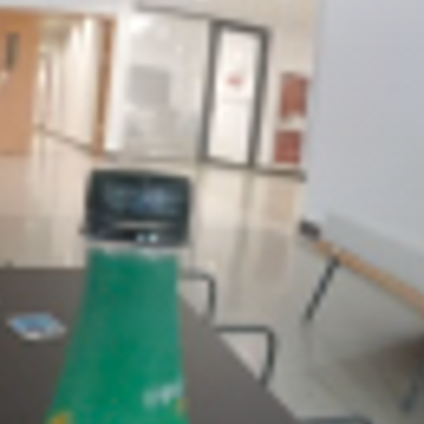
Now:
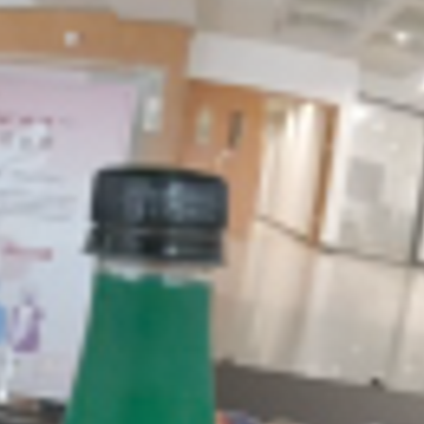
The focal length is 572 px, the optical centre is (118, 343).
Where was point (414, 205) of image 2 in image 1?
[199, 105]
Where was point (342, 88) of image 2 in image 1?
[119, 0]
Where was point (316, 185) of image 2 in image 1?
[95, 97]
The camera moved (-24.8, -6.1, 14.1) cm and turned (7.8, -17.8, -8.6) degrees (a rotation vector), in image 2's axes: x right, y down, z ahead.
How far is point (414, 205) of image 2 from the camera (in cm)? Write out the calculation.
Same point in image 1: (199, 105)
Lens distortion: too large to triangulate
Estimated depth ~ 650.0 cm
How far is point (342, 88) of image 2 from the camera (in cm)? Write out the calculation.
Same point in image 1: (119, 0)
Lens distortion: too large to triangulate
Estimated depth ~ 654.5 cm
